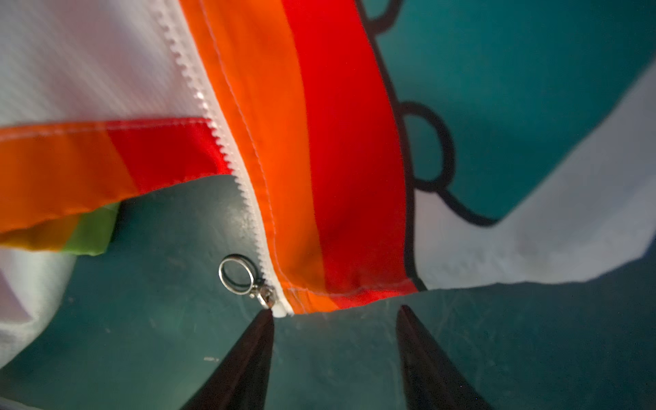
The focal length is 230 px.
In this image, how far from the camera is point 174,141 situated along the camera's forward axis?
85 mm

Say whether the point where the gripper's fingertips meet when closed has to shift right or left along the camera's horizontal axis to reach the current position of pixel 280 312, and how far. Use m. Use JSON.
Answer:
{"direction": "left", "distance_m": 0.025}

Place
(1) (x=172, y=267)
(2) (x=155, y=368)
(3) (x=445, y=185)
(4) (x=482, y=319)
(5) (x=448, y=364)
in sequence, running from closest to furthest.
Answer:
(5) (x=448, y=364)
(3) (x=445, y=185)
(4) (x=482, y=319)
(1) (x=172, y=267)
(2) (x=155, y=368)

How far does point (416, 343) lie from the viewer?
7.2cm

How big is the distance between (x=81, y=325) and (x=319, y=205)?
21.2cm

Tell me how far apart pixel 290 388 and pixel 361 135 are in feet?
0.52

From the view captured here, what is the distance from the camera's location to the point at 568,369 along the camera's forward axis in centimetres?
10.8

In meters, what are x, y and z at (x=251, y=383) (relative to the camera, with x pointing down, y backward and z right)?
(0.060, -0.076, -0.026)

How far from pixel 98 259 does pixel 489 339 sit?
0.734 ft

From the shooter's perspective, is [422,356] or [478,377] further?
[478,377]

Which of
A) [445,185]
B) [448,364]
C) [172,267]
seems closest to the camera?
[448,364]

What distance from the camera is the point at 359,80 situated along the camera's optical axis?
80mm

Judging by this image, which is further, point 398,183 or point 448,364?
point 398,183

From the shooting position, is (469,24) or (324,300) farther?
(324,300)

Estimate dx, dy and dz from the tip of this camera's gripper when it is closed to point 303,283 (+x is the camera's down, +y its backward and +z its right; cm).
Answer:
(-1.0, -1.0, -1.0)

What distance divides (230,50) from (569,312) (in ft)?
0.55

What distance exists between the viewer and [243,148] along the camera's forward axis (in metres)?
0.09

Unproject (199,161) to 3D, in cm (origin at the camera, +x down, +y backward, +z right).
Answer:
(-1.1, -9.2, -5.2)

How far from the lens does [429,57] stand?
74mm

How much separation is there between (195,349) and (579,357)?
212mm

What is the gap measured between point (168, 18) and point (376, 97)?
71 millimetres

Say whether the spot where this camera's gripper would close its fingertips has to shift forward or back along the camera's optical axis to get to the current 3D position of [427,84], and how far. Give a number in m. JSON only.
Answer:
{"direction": "back", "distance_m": 0.017}

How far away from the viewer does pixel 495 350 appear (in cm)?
11.2

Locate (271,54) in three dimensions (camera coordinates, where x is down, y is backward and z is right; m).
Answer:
(-0.043, -0.078, -0.020)

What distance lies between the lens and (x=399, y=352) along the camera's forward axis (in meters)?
0.07

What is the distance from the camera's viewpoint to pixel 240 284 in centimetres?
12.7

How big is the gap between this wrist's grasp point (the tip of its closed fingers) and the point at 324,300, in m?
0.01
